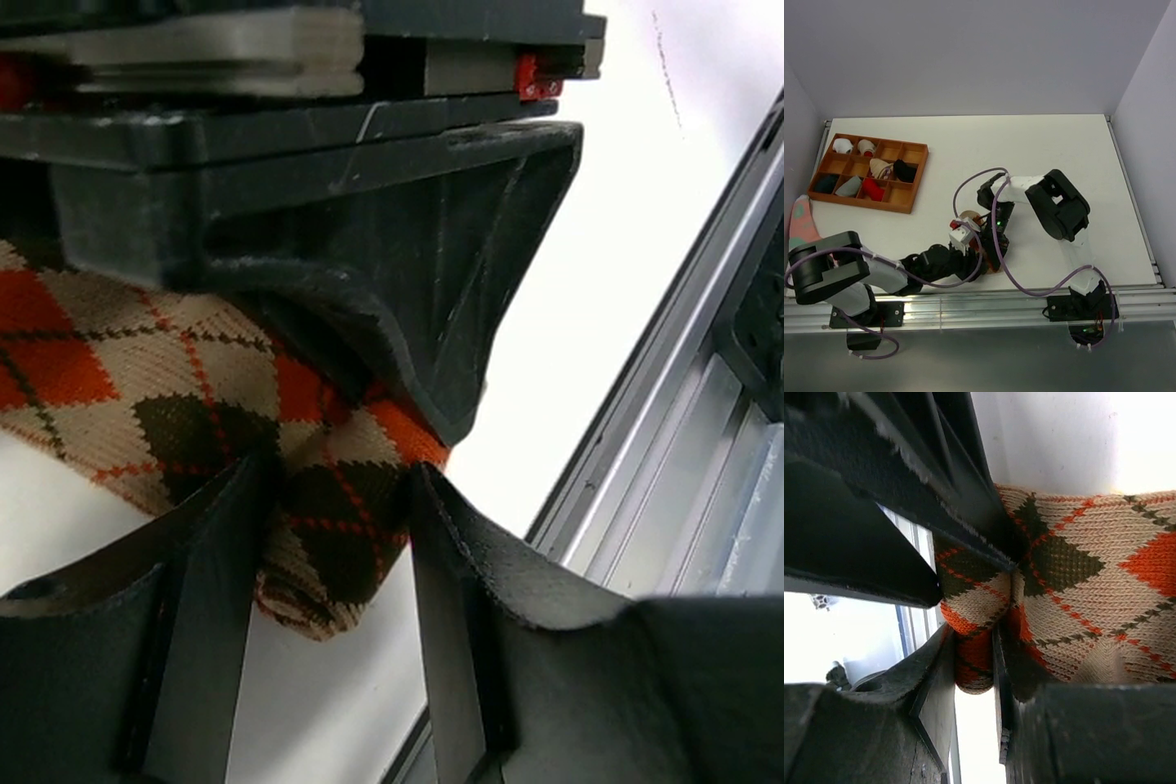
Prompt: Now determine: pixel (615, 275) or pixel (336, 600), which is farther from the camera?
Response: Pixel (615, 275)

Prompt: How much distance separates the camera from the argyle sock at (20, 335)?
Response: 14.2 centimetres

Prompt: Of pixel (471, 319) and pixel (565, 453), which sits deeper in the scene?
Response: Pixel (565, 453)

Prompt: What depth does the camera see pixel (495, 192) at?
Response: 12.7 centimetres

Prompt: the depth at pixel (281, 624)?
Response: 15.6 centimetres

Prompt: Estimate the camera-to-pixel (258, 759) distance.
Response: 15.1 centimetres

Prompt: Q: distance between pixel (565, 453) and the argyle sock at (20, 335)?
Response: 17.1 centimetres

